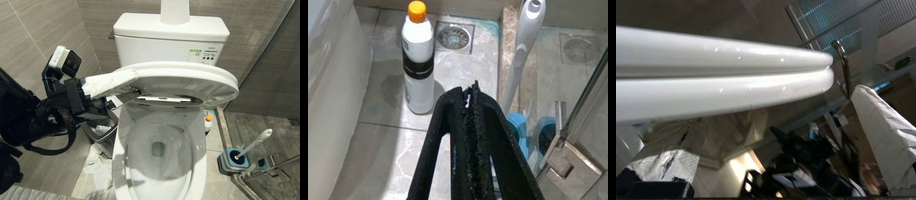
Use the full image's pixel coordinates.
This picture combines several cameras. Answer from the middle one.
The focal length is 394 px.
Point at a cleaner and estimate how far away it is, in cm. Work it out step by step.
Location: (418, 60)
Edges: (403, 58), (434, 56)
Size in pixels = √((434 - 403)² + (58 - 56)²) = 31 px
Actual size ≈ 5.9 cm
Depth = focal length · actual size / size in pixels = 394 · 5.9 / 31 = 75.0 cm
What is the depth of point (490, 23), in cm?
105.5
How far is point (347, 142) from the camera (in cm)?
84.5
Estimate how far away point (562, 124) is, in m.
0.470
